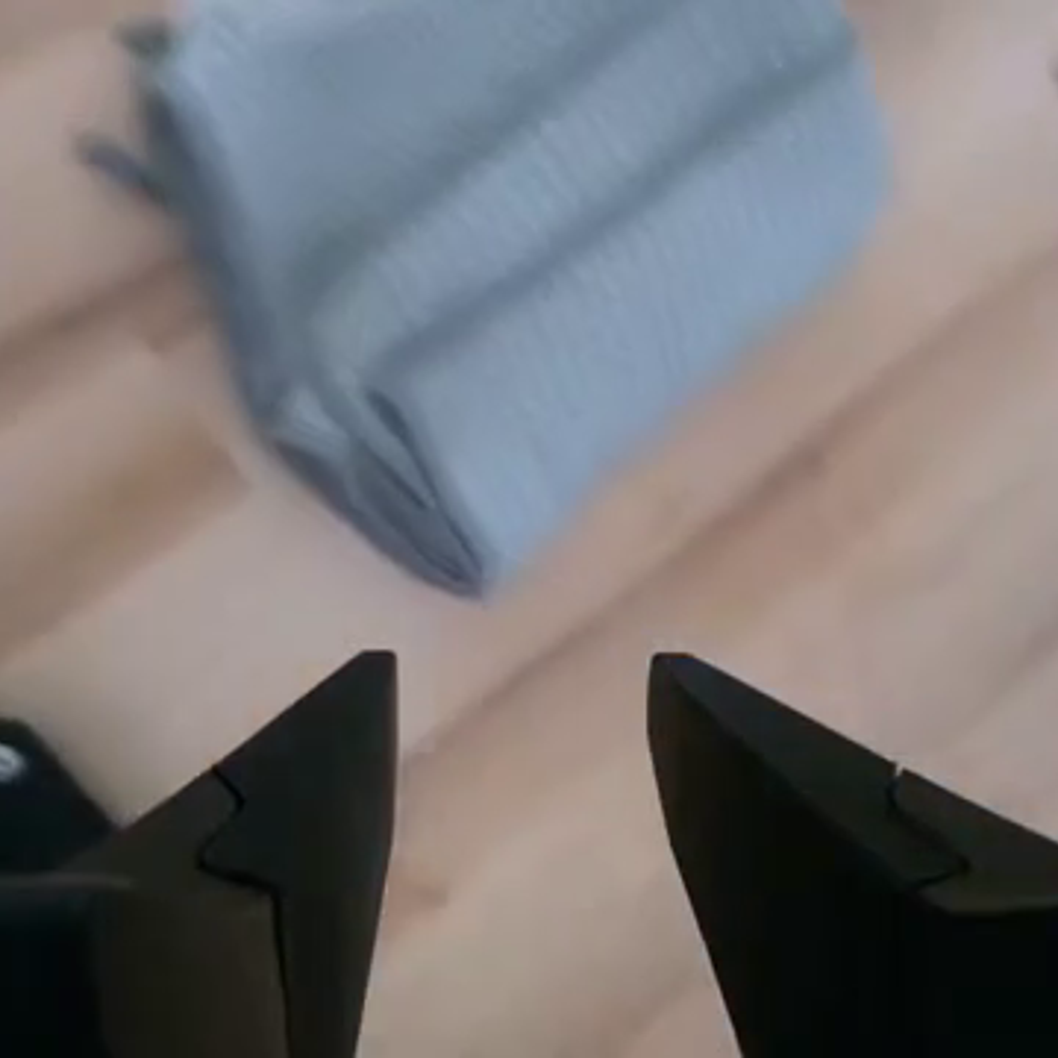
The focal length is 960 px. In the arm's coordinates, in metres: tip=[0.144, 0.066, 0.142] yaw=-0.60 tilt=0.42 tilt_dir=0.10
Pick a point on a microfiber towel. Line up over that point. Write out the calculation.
Microfiber towel: at (524, 195)
Going straight down, the gripper lands at: (295, 561)
Gap right in the picture ≈ 0.063 m
Gap up in the picture ≈ 0.100 m
Picture right, in the arm's axes = (cos(yaw), sin(yaw)) = (cos(-0.60), sin(-0.60)) = (0.825, -0.565)
Picture up, in the arm's axes = (-sin(yaw), cos(yaw)) = (0.565, 0.825)
Move = gap right × picture right + gap up × picture up = 0.063 × (0.825, -0.565) + 0.100 × (0.565, 0.825) = (0.108, 0.047) m
Target = tip + move = (0.144, 0.066) + (0.108, 0.047) = (0.252, 0.113) m
Distance to move = √(0.108² + 0.047²) = 0.118 m
Lined up before moving (within 0.02 m)? 0.118 ≥ 0.02, so no
